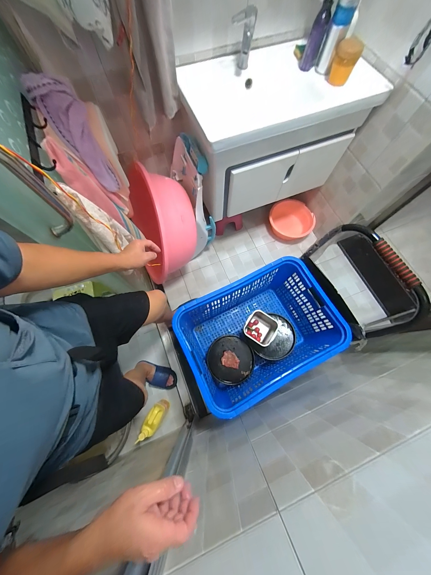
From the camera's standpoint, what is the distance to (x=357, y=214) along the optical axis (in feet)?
3.891

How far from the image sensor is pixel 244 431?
715 mm

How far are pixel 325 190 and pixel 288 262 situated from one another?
2.402 feet

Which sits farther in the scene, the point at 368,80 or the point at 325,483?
the point at 368,80

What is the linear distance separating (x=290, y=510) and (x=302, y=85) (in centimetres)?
145.1

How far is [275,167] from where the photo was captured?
3.182 feet

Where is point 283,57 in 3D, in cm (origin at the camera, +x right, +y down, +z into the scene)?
(29.9, -101.5, 87.3)

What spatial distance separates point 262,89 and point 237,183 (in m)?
0.419

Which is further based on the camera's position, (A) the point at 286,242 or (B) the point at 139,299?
(A) the point at 286,242

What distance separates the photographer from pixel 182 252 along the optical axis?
3.472 feet

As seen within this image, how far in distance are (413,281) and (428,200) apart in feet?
5.168

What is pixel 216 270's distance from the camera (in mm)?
1408

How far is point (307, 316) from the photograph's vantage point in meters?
1.026

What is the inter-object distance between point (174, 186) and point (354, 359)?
4.119ft

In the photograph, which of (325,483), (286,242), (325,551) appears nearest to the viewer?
(325,551)

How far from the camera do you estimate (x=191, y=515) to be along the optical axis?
308mm

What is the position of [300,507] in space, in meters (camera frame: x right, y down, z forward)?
(0.150, 0.389, 0.351)

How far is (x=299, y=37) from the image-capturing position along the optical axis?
0.879 meters

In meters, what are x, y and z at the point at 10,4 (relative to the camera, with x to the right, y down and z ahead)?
(-0.595, -0.819, 0.574)

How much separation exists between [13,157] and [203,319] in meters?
0.962

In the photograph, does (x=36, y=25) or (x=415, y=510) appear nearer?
(x=415, y=510)

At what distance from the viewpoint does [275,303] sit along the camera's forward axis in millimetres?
1197

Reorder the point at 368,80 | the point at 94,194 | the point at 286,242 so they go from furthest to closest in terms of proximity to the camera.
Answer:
1. the point at 286,242
2. the point at 368,80
3. the point at 94,194
